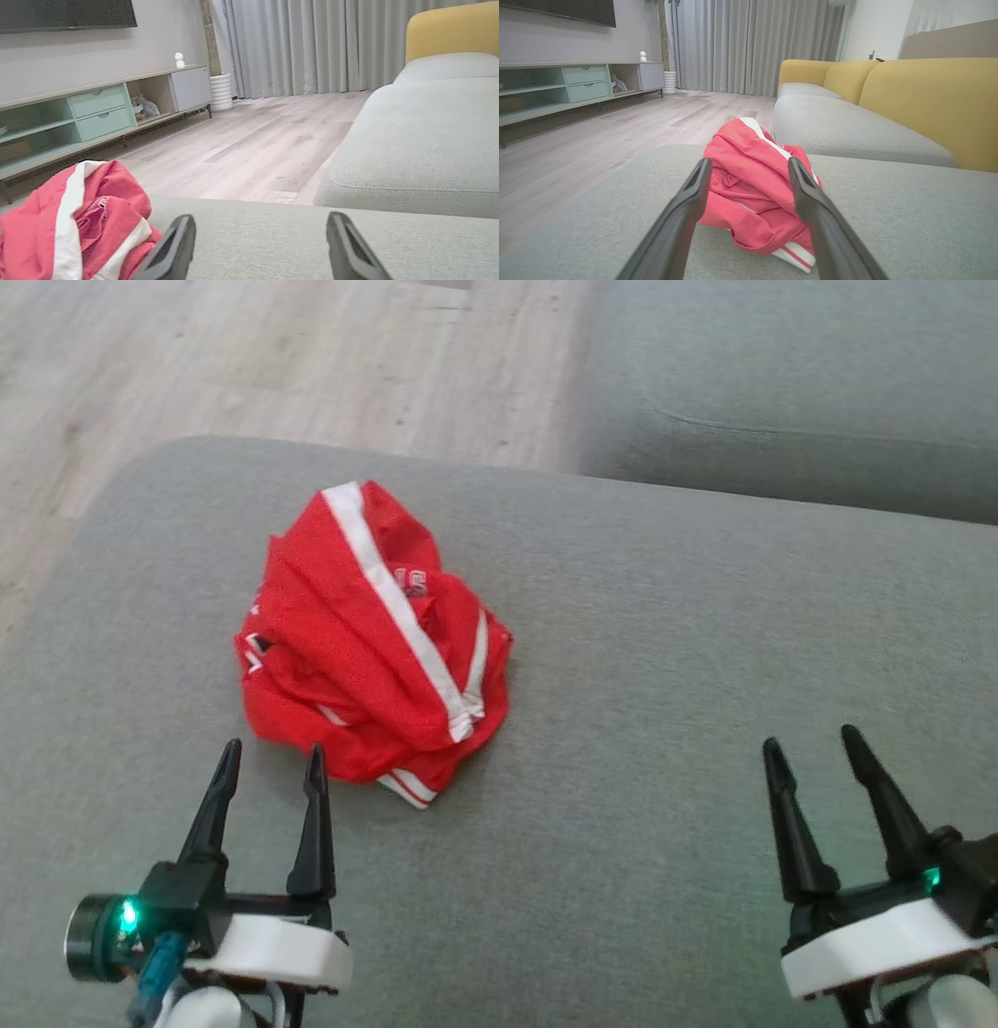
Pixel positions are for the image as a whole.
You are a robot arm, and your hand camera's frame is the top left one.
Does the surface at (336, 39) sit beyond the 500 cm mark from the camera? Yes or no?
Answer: No
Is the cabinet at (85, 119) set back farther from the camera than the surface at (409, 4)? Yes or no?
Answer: No
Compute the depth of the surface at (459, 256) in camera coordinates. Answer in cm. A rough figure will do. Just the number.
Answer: 27
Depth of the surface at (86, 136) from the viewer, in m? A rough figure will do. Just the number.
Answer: 2.11
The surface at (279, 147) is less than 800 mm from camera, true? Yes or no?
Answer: No
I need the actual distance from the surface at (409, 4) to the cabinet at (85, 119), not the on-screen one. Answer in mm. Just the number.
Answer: 2931
